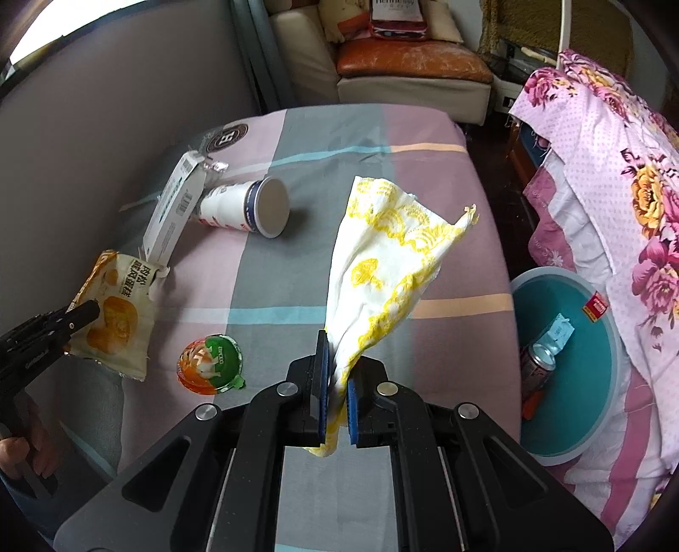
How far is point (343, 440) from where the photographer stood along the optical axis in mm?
157

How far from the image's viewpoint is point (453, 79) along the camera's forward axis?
0.720m

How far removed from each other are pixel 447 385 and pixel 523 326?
0.262 meters

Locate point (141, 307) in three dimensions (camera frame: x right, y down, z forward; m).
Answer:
(-0.180, 0.031, 0.192)

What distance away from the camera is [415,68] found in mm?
721

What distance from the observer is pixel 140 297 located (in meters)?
0.192

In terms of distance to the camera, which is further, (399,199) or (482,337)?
(482,337)

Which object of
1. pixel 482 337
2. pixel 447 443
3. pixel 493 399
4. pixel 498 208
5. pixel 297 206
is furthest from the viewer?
pixel 498 208

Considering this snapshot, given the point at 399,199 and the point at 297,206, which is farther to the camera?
the point at 297,206

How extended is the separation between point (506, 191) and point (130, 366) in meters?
1.200

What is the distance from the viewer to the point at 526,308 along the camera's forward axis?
294 mm

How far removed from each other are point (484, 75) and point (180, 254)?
114.5 cm

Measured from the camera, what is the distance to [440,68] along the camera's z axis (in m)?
0.700

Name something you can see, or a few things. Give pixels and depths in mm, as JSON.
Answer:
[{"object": "sofa", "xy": [408, 68], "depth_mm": 728}, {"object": "orange-green jelly cup", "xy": [210, 363], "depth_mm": 177}, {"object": "striped bedcover", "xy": [425, 170], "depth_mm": 264}, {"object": "white carton", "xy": [172, 212], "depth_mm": 233}, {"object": "can", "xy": [537, 365], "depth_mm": 253}, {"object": "tipped paper cup", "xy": [248, 208], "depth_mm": 212}]

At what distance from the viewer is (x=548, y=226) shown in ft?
1.415

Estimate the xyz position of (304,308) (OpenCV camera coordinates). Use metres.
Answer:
(-0.025, 0.028, 0.210)

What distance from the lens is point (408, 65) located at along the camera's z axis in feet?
2.375

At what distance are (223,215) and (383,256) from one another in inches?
7.24
